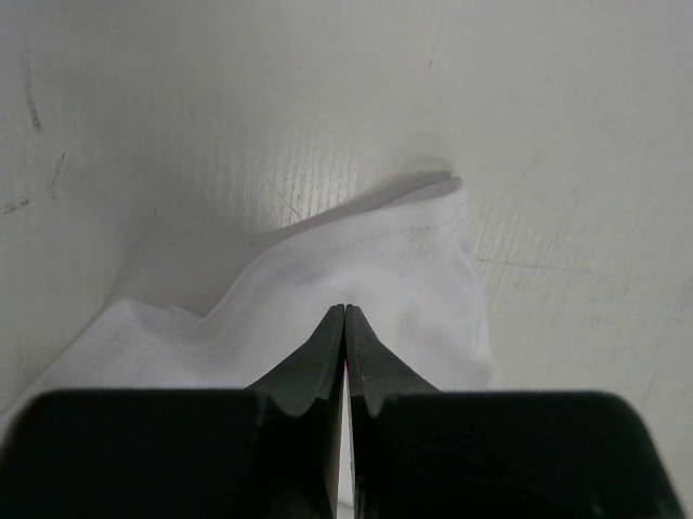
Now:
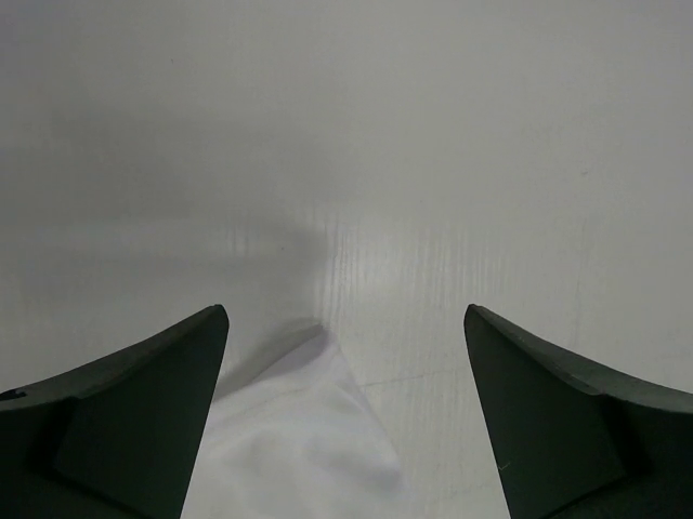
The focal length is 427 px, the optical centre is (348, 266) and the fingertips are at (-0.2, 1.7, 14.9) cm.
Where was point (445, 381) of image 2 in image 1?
[557, 281]
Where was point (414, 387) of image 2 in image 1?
[524, 278]
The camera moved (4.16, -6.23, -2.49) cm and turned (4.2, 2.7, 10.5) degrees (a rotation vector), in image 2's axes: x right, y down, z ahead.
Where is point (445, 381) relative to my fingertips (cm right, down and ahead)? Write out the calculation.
Same point in image 1: (557, 281)
Lens distortion: small
Without the rotation = (557, 281) rotated by (-4.2, -2.7, -10.5) degrees = (535, 276)
Disparity in y = 276 - 381 = -105 px
Pixels from centre = 276 - 266 = 10 px
Depth = (focal length * move down - pixels from centre * move ahead) / disparity = (427 * (-6.23) - 10 * (-2.49)) / (-105) = (-2660.21 - (-24.9)) / (-105) = -2635.31 / (-105) = 25.1 cm
Right of the camera = (x - centre x) * depth / focal length = (445 - 348) * 25.1 / 427 = 5.7 cm
Down from the camera = (y - centre y) * depth / focal length = (381 - 266) * 25.1 / 427 = 6.8 cm
Offset = (right, down, depth) - fingertips = (5.7, 6.8, 25.1) - (-0.2, 1.7, 14.9) = (5.9, 5.1, 10.2) cm
If I closed now, would that point be between the fingertips? no
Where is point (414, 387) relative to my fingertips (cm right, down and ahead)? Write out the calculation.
Same point in image 1: (524, 278)
Lens distortion: small
Without the rotation = (524, 278) rotated by (-4.2, -2.7, -10.5) degrees = (503, 279)
Disparity in y = 279 - 387 = -108 px
Pixels from centre = 279 - 266 = 13 px
Depth = (focal length * move down - pixels from centre * move ahead) / disparity = (427 * (-6.23) - 13 * (-2.49)) / (-108) = (-2660.21 - (-32.37)) / (-108) = -2627.84 / (-108) = 24.3 cm
Right of the camera = (x - centre x) * depth / focal length = (414 - 348) * 24.3 / 427 = 3.8 cm
Down from the camera = (y - centre y) * depth / focal length = (387 - 266) * 24.3 / 427 = 6.9 cm
Offset = (right, down, depth) - fingertips = (3.8, 6.9, 24.3) - (-0.2, 1.7, 14.9) = (4.0, 5.2, 9.4) cm
If I closed now, would that point be between the fingertips? no
